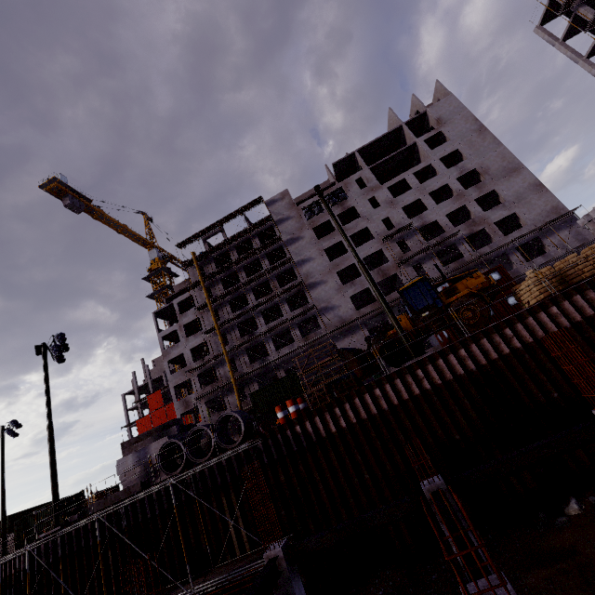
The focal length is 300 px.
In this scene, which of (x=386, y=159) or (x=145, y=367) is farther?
(x=145, y=367)

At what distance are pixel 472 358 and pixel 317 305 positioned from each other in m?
28.1

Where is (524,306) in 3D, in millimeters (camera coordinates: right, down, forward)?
(11670, 453, 15273)

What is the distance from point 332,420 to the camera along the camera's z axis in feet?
43.9

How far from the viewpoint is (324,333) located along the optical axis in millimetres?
38938

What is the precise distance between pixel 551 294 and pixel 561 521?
8.92m

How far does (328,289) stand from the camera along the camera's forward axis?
40.5 meters

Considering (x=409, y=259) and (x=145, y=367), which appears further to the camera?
(x=145, y=367)

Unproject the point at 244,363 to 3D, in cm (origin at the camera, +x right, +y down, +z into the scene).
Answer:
(-719, 911, 4075)

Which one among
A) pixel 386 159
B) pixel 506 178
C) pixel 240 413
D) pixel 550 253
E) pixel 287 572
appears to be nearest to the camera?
pixel 287 572

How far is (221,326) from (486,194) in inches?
1604

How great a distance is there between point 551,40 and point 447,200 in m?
23.5

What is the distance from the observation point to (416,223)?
39875 millimetres

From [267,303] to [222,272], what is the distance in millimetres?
9476

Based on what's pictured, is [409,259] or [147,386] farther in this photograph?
[147,386]

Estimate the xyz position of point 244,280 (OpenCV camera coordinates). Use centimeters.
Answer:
(-787, -258, 4456)

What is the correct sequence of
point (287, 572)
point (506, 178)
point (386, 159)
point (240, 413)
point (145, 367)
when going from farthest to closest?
1. point (145, 367)
2. point (386, 159)
3. point (506, 178)
4. point (240, 413)
5. point (287, 572)

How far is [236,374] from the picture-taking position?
4062 cm

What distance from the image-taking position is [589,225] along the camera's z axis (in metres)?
15.5

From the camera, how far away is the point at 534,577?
326 inches

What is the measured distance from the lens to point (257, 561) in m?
11.1

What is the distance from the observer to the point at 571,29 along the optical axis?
36.2 meters

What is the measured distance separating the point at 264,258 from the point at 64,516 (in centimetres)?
3478
